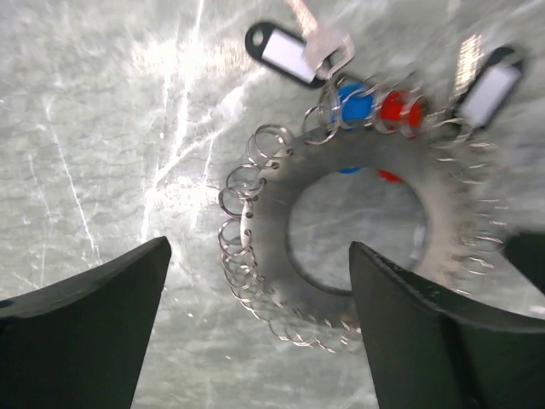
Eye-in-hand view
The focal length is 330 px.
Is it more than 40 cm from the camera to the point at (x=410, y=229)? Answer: no
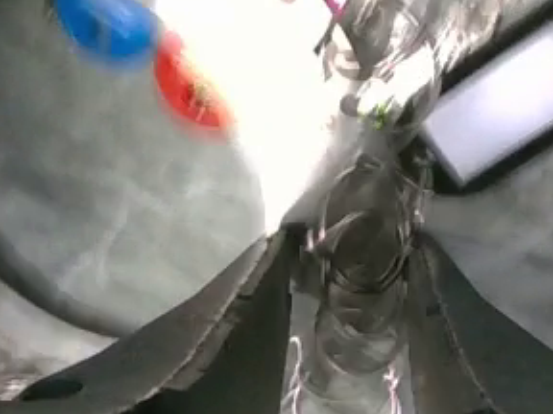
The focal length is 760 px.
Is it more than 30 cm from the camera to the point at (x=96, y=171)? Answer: no
